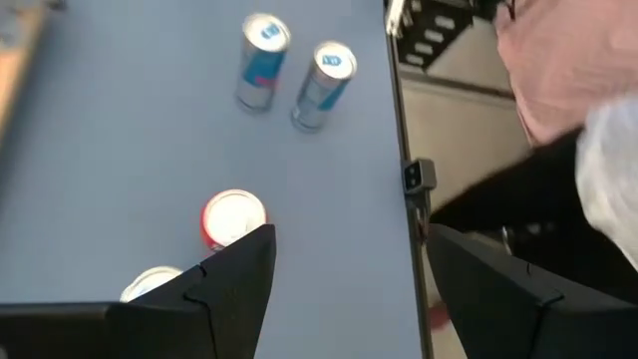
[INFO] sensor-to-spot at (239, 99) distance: 0.47 meters
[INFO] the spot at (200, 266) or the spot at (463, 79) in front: The spot at (200, 266)
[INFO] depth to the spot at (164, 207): 0.39 meters
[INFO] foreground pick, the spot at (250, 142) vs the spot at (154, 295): The spot at (154, 295)
